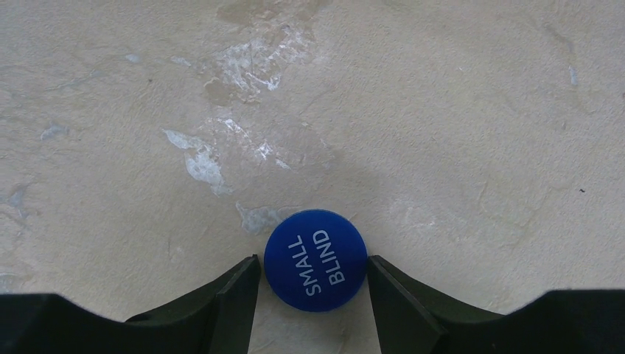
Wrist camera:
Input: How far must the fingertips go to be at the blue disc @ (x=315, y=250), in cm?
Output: 0.6
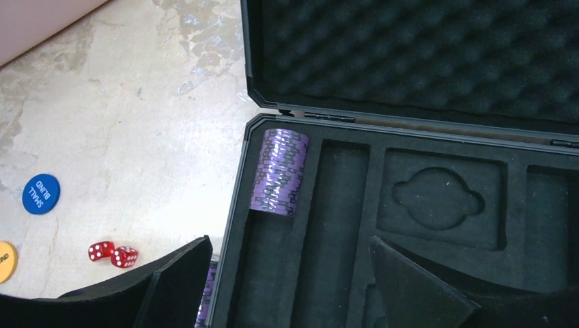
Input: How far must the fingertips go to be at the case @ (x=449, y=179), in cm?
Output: 16.7
